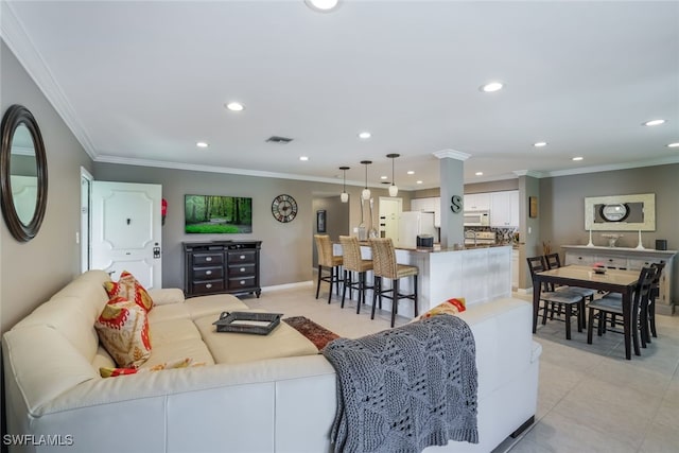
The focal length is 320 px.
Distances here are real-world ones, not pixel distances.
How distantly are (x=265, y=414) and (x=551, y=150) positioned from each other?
4817 millimetres

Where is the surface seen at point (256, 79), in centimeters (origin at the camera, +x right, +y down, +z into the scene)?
(-58, -102, 220)

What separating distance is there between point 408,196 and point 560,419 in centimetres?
701

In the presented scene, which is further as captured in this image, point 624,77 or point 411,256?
point 411,256

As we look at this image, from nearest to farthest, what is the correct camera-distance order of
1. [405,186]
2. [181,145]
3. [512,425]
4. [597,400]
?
[512,425], [597,400], [181,145], [405,186]

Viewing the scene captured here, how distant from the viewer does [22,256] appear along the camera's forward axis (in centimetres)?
184

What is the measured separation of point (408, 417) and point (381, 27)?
179cm

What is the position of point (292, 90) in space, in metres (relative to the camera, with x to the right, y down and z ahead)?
(-0.35, -1.02, 2.38)

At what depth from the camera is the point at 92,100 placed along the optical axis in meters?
2.58

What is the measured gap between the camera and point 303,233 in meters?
6.67

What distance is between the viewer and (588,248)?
17.7 ft

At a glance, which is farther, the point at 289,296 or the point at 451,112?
the point at 289,296

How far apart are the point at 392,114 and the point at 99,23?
2.13 m

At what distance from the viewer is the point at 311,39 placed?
1.72m

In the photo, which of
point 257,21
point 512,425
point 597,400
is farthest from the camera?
point 597,400

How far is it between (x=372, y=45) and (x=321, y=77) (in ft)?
1.65

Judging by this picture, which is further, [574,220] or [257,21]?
[574,220]

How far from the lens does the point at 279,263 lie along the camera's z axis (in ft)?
20.9

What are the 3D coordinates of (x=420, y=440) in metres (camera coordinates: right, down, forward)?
(0.32, 0.85, 1.25)

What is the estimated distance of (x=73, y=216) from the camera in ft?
10.3

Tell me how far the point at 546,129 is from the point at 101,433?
413 centimetres

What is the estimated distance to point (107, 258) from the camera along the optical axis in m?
4.36

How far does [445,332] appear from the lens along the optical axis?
142 centimetres
